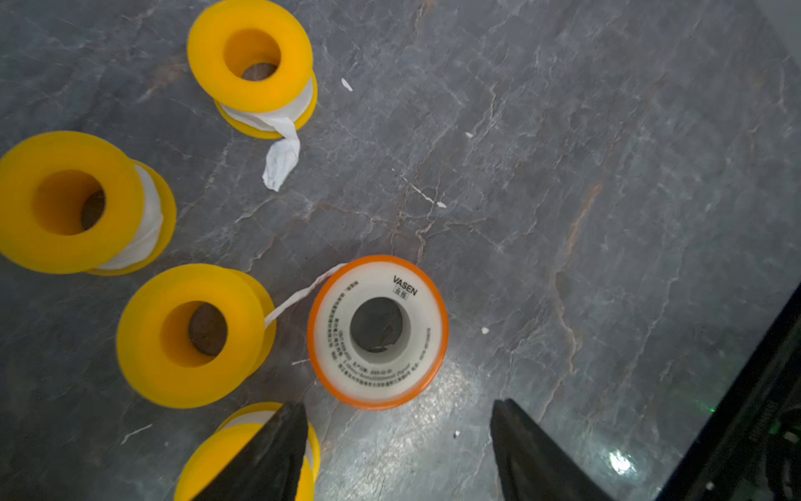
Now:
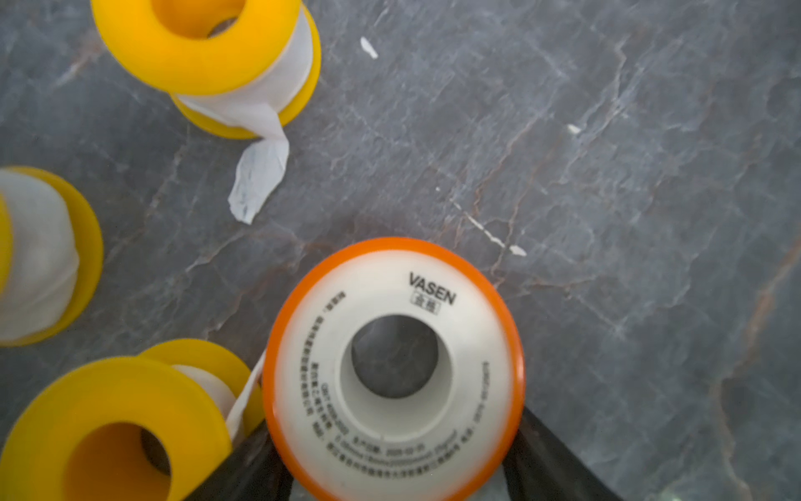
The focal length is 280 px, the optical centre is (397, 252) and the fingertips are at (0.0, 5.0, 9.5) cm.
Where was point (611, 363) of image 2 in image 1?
[497, 266]
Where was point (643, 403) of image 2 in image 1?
[515, 288]
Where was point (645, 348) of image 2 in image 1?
[514, 257]
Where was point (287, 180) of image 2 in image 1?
[299, 164]
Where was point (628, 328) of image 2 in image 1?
[504, 246]
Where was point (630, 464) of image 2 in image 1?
[510, 323]
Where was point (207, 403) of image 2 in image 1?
[253, 297]
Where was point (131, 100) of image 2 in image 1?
[190, 113]
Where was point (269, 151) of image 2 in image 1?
[287, 146]
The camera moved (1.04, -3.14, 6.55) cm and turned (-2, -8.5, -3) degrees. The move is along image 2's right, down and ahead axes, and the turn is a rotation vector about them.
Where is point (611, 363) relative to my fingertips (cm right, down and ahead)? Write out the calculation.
Same point in image 1: (497, 266)
Lens distortion: small
Without the rotation = (497, 266) rotated by (2, 8.5, 3) degrees = (546, 264)
Parallax in y = 264 - 363 = -99 px
Pixels from centre = 264 - 252 = 12 px
Depth = (focal length * move down - pixels from centre * move ahead) / parallax = (280 * (-3.14) - 12 * 6.55) / (-99) = (-879.2 - 78.6) / (-99) = -957.8 / (-99) = 9.7 cm
Right of the camera ≈ 7.4 cm
Down from the camera ≈ 3.6 cm
From the fingertips = (right, down, depth) - fingertips = (7.4, 3.6, 9.7) - (0.0, 5.0, 9.5) = (7.4, -1.4, 0.2) cm
Between the fingers? no
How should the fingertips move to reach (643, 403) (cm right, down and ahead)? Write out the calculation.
Same point in image 1: (515, 288)
Lens distortion: small
Without the rotation = (515, 288) rotated by (2, 8.5, 3) degrees = (565, 288)
Parallax in y = 288 - 403 = -115 px
Pixels from centre = 288 - 252 = 36 px
Depth = (focal length * move down - pixels from centre * move ahead) / parallax = (280 * (-3.14) - 36 * 6.55) / (-115) = (-879.2 - 235.8) / (-115) = -1115 / (-115) = 9.7 cm
Right of the camera ≈ 8.6 cm
Down from the camera ≈ 4.9 cm
From the fingertips = (right, down, depth) - fingertips = (8.6, 4.9, 9.7) - (0.0, 5.0, 9.5) = (8.6, -0.1, 0.2) cm
Between the fingers? no
